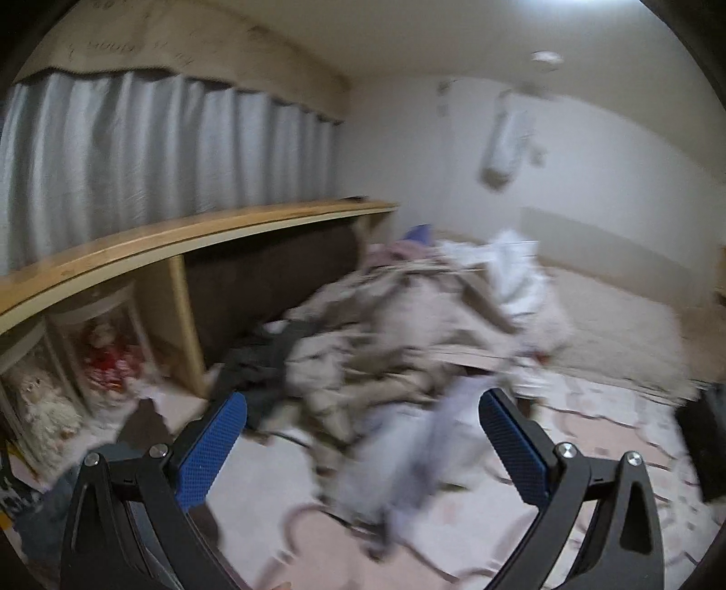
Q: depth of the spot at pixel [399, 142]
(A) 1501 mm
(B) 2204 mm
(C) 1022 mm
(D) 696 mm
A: C
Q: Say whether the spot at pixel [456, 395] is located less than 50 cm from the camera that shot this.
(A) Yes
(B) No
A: A
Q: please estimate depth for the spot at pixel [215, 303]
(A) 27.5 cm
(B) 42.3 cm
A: B
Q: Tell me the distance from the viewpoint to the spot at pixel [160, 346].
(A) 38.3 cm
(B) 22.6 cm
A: A
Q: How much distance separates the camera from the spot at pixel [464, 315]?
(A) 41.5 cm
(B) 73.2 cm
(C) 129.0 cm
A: A
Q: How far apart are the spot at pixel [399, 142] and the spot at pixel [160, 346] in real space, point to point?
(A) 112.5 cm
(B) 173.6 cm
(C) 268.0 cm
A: A
